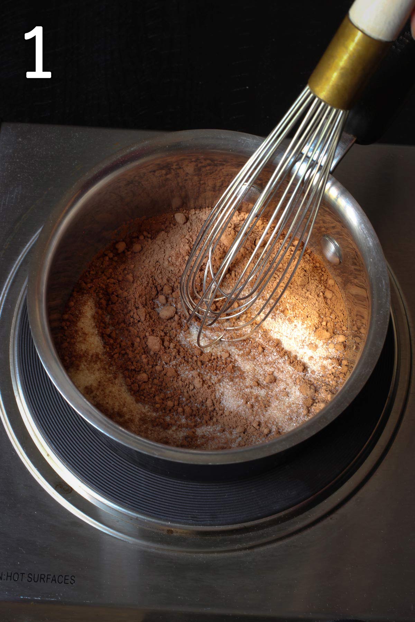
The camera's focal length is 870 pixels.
### From where this photo was taken, how far away is the whisk wire seen at (277, 231)? (in centimeters) A rough figure will do. Answer in a sentence.
From the lens, the whisk wire seen at (277, 231) is about 39cm away.

### In three-dimensional space, how far apart are the electric burner seen at (201, 496) and the whisk wire seen at (277, 231)? (in centimeters) A rough figure will do. Answer in a sentence.
The electric burner seen at (201, 496) and the whisk wire seen at (277, 231) are 12cm apart.

### Depth difference? the surface at (173, 231) vs. the surface at (39, 270). (in centimeters) A rough figure will do. Answer in a sentence.
The surface at (173, 231) is more remote from the camera than the surface at (39, 270) by 7cm.

### What is the distance between the camera and the electric burner seen at (201, 496)? (in centimeters) A rough figure will do. Answer in a sentence.
From the viewpoint of this photo, the electric burner seen at (201, 496) is 38cm away.

### Is distance camera to the surface at (135, 198) smaller than 50cm? Write 1 for yes and 0 for no.
1

